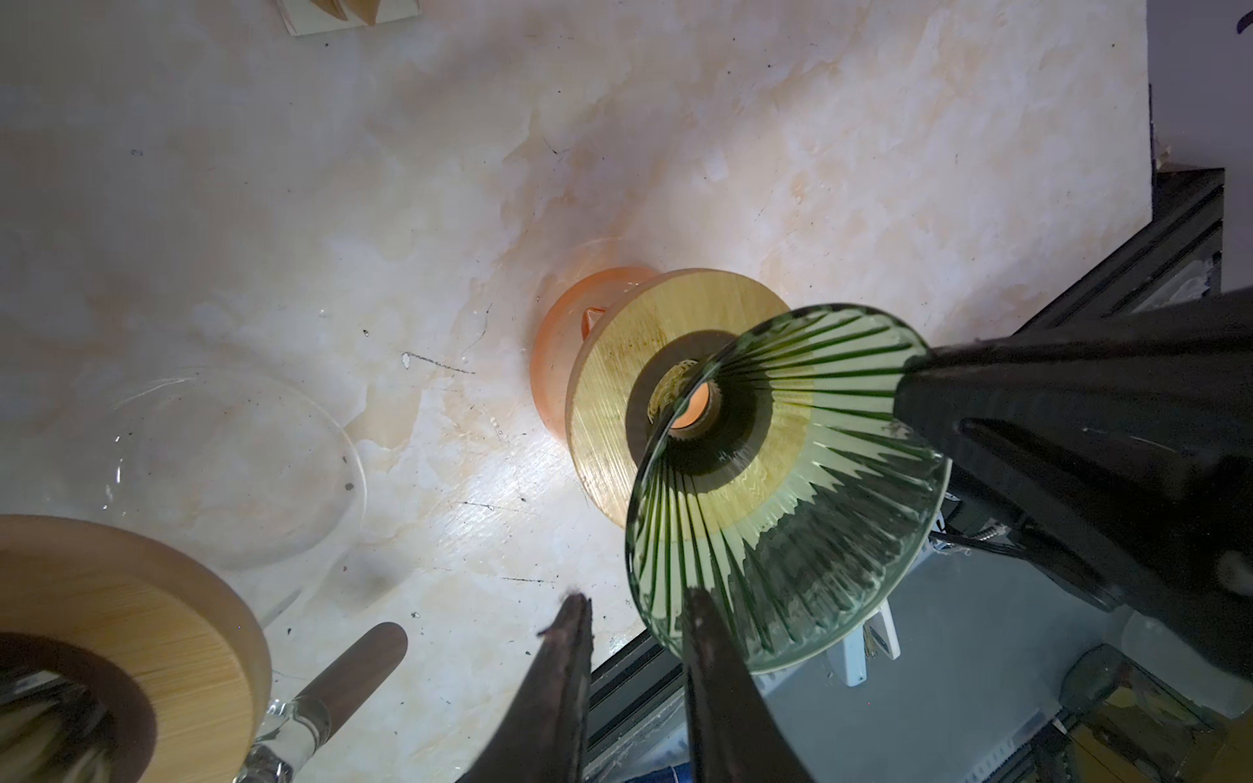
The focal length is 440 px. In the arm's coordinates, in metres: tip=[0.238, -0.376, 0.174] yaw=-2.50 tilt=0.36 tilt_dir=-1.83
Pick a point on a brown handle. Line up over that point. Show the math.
Brown handle: pixel (346, 683)
Going straight down, the gripper lands at: (576, 483)
Error right in the picture ≈ -0.093 m
Error up in the picture ≈ -0.089 m
Picture right, in the arm's axes = (cos(yaw), sin(yaw)) = (cos(-2.50), sin(-2.50)) = (-0.801, -0.598)
Picture up, in the arm's axes = (-sin(yaw), cos(yaw)) = (0.598, -0.801)
Move = error right * picture right + error up * picture up = -0.093 * (-0.801, -0.598) + (-0.089) * (0.598, -0.801) = (0.021, 0.127) m
Goal = tip + move = (0.238, -0.376) + (0.021, 0.127) = (0.259, -0.249) m
Length of the move = sqrt(0.021^2 + 0.127^2) = 0.129 m
Lined up already (within 0.02 m)? 0.129 >= 0.02, so no
